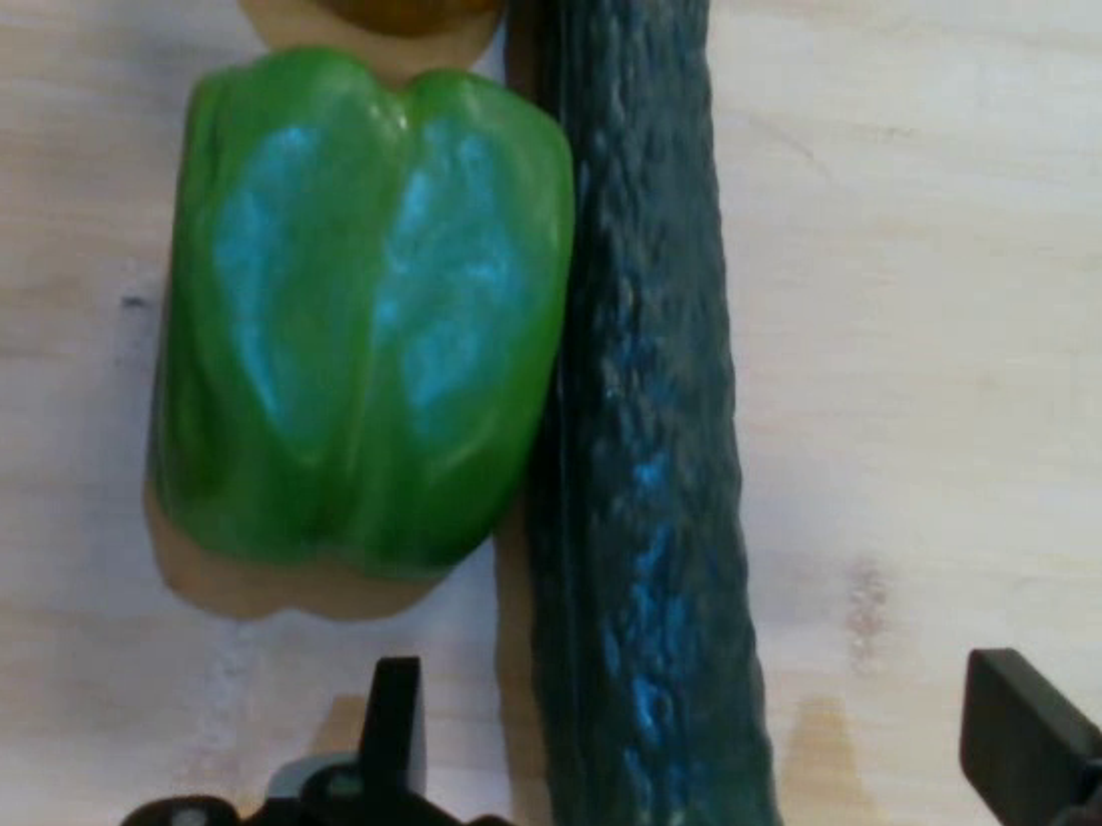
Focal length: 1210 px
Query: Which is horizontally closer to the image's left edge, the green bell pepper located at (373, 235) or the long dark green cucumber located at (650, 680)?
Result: The green bell pepper
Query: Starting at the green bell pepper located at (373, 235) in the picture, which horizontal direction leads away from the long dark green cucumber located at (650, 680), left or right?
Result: Left
